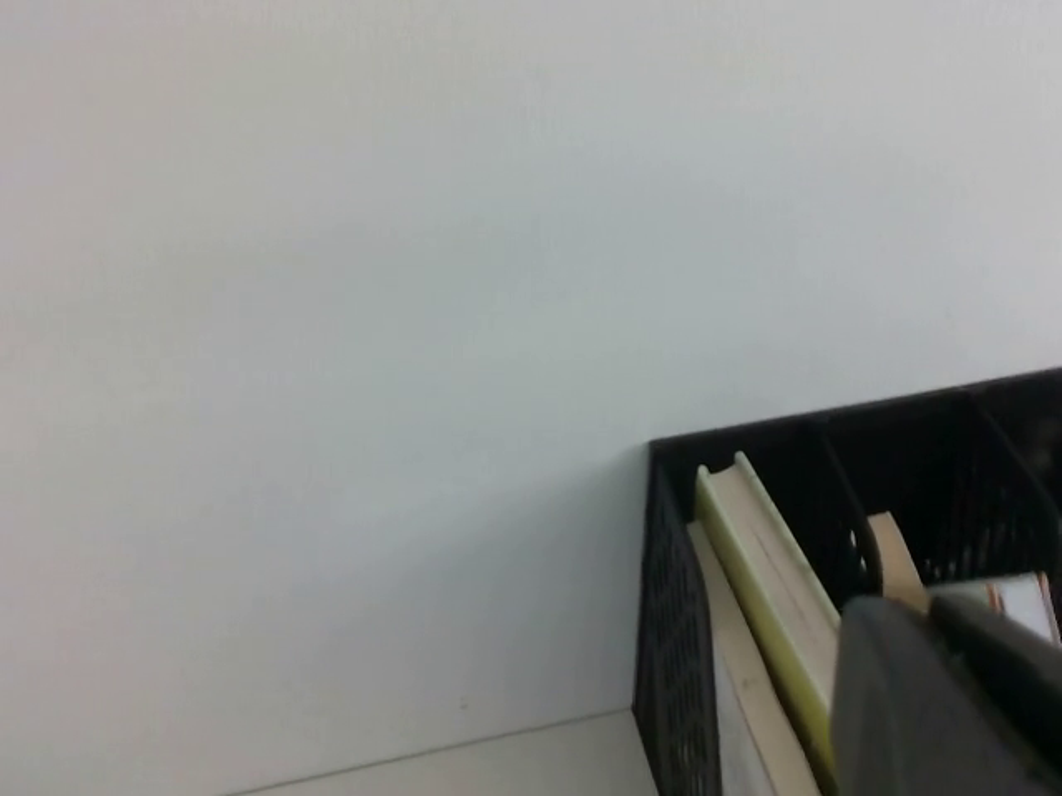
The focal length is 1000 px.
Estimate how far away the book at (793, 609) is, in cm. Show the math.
True span ≈ 3.5 cm
Endpoints: (751, 630), (825, 595)
Span in the image = √((825 - 751)² + (630 - 595)²) = 82 px
Depth = focal length · true span / span in the image = 1000 · 3.5 / 82 = 42.7 cm
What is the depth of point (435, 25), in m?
0.322
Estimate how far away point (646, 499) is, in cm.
51.2
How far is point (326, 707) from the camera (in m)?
0.595
